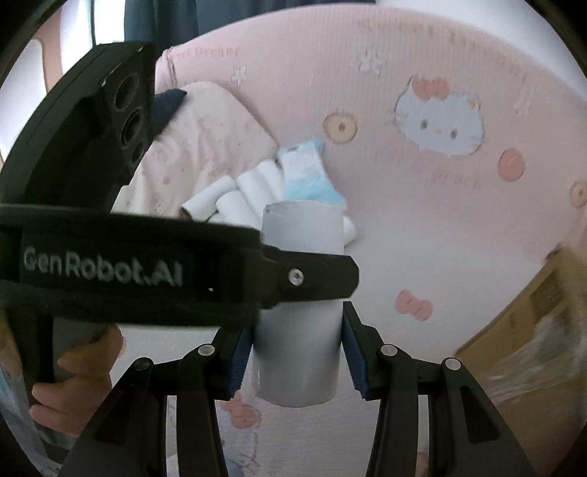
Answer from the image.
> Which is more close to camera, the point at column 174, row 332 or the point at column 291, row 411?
point at column 291, row 411
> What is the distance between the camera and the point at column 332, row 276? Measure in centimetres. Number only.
8.7
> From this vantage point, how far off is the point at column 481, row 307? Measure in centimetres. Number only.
24.0
